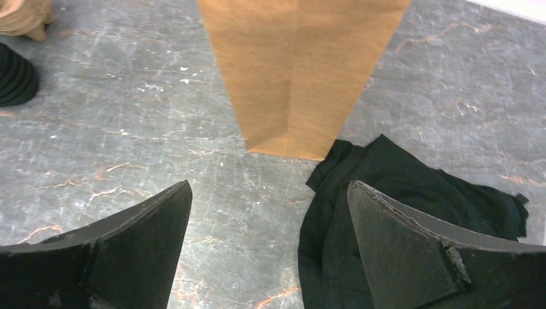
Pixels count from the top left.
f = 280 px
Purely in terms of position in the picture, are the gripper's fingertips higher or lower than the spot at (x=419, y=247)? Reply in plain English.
In the picture, the gripper's fingertips appear higher than the spot at (x=419, y=247).
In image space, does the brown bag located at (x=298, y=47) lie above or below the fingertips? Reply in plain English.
The brown bag located at (x=298, y=47) appears above the fingertips in the image.
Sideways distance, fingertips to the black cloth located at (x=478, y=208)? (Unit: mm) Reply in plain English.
Close to 269 millimetres right.
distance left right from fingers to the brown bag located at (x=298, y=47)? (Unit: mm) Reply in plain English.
About 21 millimetres right.
